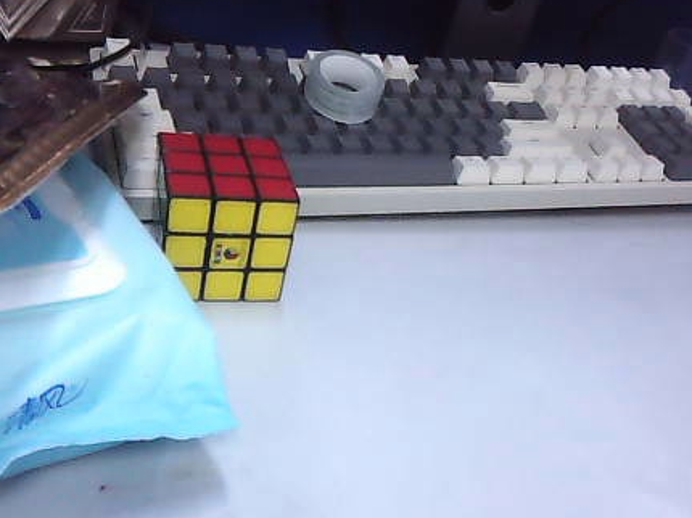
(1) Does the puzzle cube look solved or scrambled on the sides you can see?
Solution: It looks solved on the visible sides, with one colour on each face.
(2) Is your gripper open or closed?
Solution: Can't tell; no gripper is clearly visible
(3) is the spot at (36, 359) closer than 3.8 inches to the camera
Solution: no
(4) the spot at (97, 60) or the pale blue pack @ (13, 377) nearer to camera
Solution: the pale blue pack @ (13, 377)
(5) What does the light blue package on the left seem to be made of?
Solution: It seems to be made of soft, flexible plastic.
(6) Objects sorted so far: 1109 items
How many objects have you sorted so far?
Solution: 1109 items
